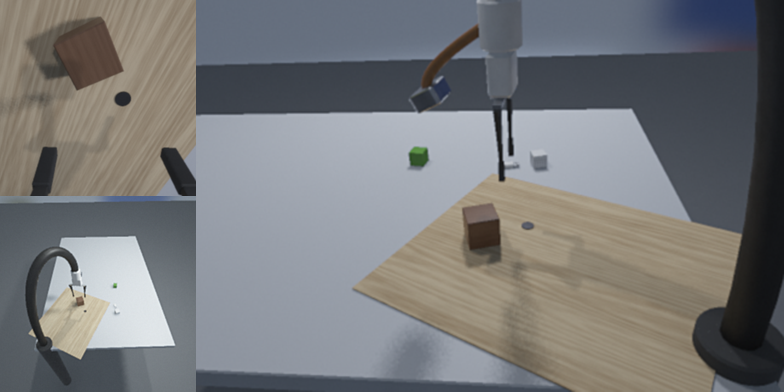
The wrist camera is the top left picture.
[request] If you measured from the camera, would the block near [88, 53] or pixel [41, 123] be closer? Answer in a sentence.
[reply] When the block near [88, 53] and pixel [41, 123] are compared by distance to the camera, the closer is the block near [88, 53].
[request] how far the block near [88, 53] from the coin near [123, 99]
Use m. Answer in a sentence.
[reply] The direct distance between the block near [88, 53] and the coin near [123, 99] works out to 0.092 metres.
[request] At what distance from the camera does pixel [168, 70] appear? Use m. Answer in a sentence.
[reply] From where the picture was taken, pixel [168, 70] is about 0.229 metres away.
[request] Tell me if pixel [121, 84] is beyond 0.33 metres from the camera. Write 1 for yes and 0 for no.
[reply] 0
